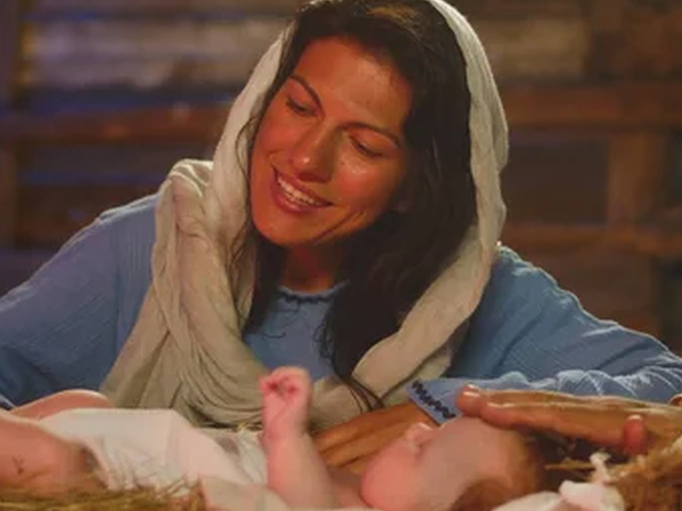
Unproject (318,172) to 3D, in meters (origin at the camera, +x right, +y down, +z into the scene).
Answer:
(-0.04, -0.16, 3.80)

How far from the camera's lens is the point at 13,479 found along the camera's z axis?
10.3 ft

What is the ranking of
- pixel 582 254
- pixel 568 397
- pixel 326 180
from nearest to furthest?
pixel 568 397
pixel 326 180
pixel 582 254

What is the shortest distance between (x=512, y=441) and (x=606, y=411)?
163mm

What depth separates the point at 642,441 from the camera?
9.92 ft

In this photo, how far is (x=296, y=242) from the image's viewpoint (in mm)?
3887

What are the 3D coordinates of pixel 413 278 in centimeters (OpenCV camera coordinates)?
(15, 5, 403)

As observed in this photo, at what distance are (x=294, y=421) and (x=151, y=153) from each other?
191 inches

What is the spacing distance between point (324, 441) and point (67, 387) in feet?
2.72

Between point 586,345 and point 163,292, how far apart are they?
0.89 metres

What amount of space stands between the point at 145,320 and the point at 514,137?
11.4 feet

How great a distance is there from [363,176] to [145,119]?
3916mm

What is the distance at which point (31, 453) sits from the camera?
10.5 feet

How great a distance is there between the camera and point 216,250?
4.04 metres

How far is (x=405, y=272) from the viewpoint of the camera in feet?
13.2

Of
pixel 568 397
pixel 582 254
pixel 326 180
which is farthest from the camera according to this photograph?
pixel 582 254

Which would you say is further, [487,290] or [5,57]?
[5,57]

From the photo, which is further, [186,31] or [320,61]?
[186,31]

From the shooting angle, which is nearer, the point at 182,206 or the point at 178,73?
the point at 182,206

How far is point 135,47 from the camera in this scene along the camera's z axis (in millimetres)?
7901

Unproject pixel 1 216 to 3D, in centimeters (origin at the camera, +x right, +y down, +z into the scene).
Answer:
(-140, -16, 798)

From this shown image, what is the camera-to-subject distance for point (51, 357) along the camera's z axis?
13.4 feet

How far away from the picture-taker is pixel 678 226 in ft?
23.0
